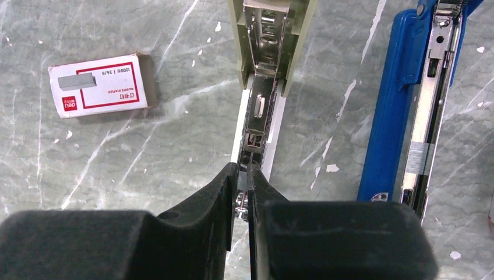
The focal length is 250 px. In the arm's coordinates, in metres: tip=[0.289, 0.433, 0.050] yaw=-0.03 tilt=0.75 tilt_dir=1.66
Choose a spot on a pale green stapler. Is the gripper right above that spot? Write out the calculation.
Pale green stapler: at (271, 35)
Where the gripper would land: (250, 157)
Offset right in the image ≈ 0.018 m
Offset up in the image ≈ 0.063 m
Image right, in the arm's axes = (cos(yaw), sin(yaw)) = (cos(-0.03), sin(-0.03)) = (1.000, -0.030)
Image up, in the arm's axes = (-sin(yaw), cos(yaw)) = (0.030, 1.000)
Move = offset right * image right + offset up * image up = 0.018 * (1.000, -0.030) + 0.063 * (0.030, 1.000) = (0.020, 0.062) m
New position = tip + move = (0.289, 0.433) + (0.020, 0.062) = (0.309, 0.495) m
Distance to move = sqrt(0.020^2 + 0.062^2) = 0.065 m
Lined up (within 0.02 m)? 0.065 >= 0.02, so no
